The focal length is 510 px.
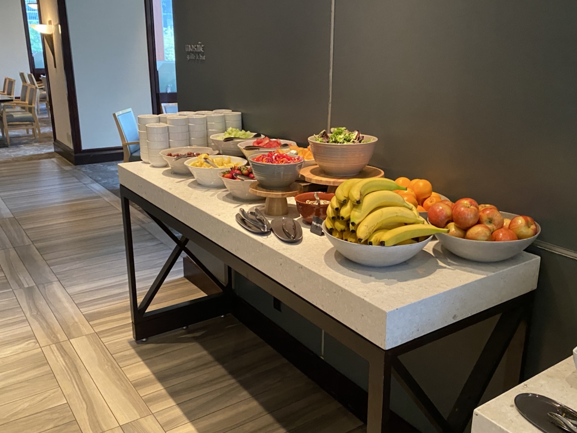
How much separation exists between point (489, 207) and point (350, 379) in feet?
3.34

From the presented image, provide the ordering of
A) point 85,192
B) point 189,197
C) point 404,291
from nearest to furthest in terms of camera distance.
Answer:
point 404,291, point 189,197, point 85,192

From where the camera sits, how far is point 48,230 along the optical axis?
4.04 m

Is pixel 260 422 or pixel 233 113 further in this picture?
pixel 233 113

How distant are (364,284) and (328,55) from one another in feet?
3.54

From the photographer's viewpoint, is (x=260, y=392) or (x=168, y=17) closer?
(x=260, y=392)

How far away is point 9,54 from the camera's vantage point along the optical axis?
11738 millimetres

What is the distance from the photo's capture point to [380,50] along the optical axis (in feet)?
5.57

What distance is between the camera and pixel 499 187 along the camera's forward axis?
4.68ft

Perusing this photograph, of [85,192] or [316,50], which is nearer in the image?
[316,50]

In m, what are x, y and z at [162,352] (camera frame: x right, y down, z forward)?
(-0.59, 0.64, 2.41)

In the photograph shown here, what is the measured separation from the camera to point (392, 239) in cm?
117

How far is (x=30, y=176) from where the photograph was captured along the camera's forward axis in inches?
230

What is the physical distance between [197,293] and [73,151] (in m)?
4.25

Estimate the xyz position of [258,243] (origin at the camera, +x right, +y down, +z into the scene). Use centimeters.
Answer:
(-8, 7, 141)

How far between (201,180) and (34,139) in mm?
7413

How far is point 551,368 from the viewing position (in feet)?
3.47

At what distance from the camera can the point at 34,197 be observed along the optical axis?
195 inches

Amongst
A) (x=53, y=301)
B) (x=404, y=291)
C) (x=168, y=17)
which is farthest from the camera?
(x=168, y=17)

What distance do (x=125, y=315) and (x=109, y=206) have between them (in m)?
2.21

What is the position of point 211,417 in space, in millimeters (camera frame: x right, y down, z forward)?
(-294, 767, 1964)

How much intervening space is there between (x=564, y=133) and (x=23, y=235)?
12.5 feet

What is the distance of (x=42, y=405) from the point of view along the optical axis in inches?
79.7
